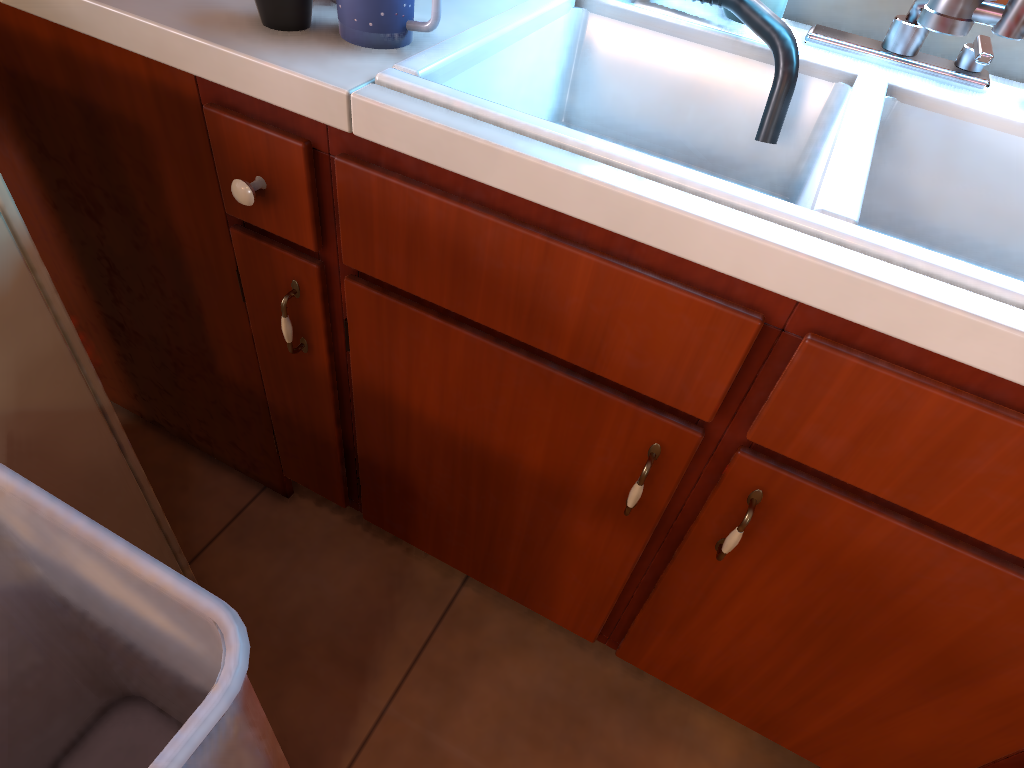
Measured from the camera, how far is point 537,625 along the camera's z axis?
1.197 metres

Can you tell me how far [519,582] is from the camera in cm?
105.2

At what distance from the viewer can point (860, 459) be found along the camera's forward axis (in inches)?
23.84

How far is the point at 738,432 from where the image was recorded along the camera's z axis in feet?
2.213

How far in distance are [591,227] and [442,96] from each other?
179 mm

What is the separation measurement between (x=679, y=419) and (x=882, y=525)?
22.1 centimetres

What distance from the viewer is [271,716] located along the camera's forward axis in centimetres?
103.8

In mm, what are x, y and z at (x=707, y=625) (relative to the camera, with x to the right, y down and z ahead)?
(269, 332, 884)

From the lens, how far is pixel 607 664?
3.815 feet

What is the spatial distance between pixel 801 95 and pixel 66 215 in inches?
43.60

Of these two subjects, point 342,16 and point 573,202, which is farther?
point 342,16

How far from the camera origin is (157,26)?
63.2cm

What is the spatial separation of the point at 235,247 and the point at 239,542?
0.643 meters

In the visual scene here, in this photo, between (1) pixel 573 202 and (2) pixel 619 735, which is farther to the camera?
(2) pixel 619 735

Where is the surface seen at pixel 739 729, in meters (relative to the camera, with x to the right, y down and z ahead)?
(0.394, 0.598, 1.113)

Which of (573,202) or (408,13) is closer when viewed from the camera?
(573,202)

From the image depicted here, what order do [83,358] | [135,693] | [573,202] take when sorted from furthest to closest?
[135,693] > [83,358] > [573,202]

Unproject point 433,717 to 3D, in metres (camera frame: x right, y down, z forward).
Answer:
(-0.130, 0.553, 1.066)

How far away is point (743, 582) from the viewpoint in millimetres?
793

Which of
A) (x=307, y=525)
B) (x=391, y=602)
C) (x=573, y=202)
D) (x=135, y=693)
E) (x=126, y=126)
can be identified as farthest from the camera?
(x=307, y=525)

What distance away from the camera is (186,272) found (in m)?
0.971

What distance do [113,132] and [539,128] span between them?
629 millimetres

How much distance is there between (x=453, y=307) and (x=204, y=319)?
1.716 ft
